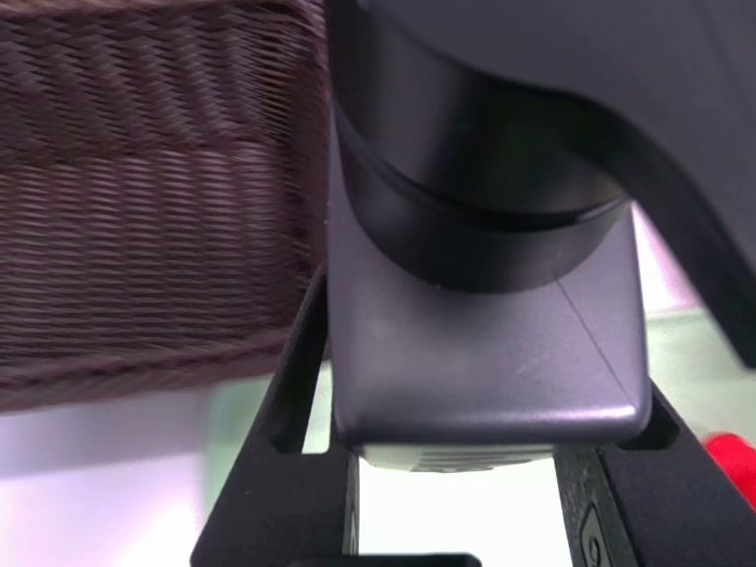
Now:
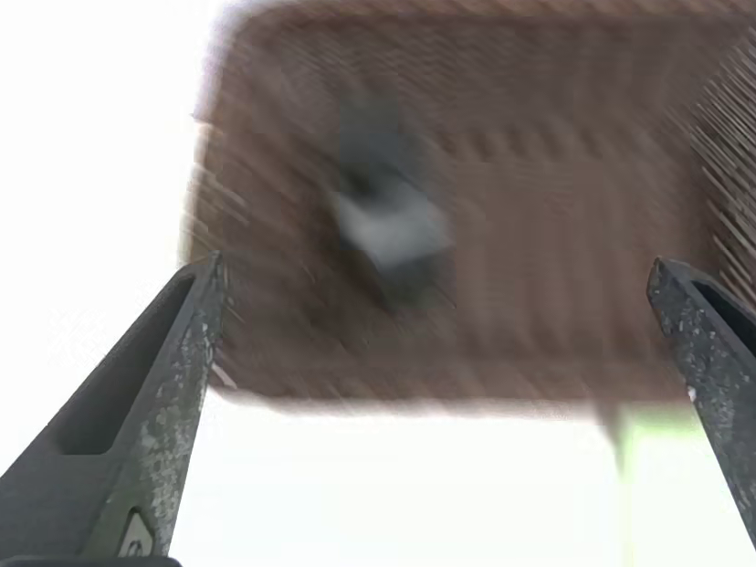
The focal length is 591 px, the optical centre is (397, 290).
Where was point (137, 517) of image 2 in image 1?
on the gripper
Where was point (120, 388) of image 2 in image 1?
on the gripper
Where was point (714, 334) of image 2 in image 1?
on the gripper
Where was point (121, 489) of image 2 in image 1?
on the gripper
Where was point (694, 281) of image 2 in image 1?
on the gripper
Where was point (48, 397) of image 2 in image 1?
out of view
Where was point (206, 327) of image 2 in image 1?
on the gripper
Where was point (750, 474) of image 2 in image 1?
on the gripper
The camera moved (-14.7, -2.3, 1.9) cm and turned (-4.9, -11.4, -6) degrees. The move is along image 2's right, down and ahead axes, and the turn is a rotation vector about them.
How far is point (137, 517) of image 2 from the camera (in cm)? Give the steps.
In image 1: it moves with the camera, so can't triangulate
Depth by eye ≈ 7.5 cm
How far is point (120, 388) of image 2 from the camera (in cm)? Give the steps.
In image 1: it moves with the camera, so can't triangulate
Depth by eye ≈ 8.3 cm
